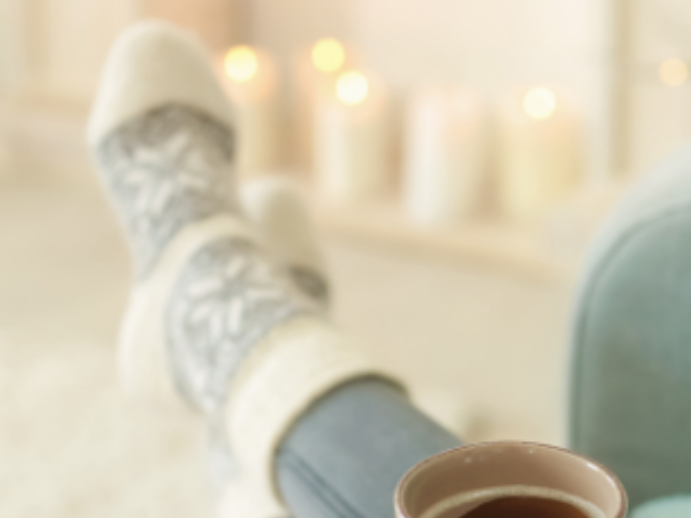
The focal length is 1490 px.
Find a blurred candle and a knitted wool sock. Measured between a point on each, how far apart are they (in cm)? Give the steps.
Blurred candle: at (445, 155), depth ≈ 186.0 cm
Knitted wool sock: at (205, 270), depth ≈ 98.6 cm
Gap in the image plane ≈ 23.8 cm
Depth gap = 186.0 − 98.6 = 87.4 cm
Total distance = √(gap in the image plane² + depth gap²) = √(23.8² + 87.4²) = 90.6 cm
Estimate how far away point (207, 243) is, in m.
1.019
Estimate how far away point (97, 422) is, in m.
1.423
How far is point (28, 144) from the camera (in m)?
2.188
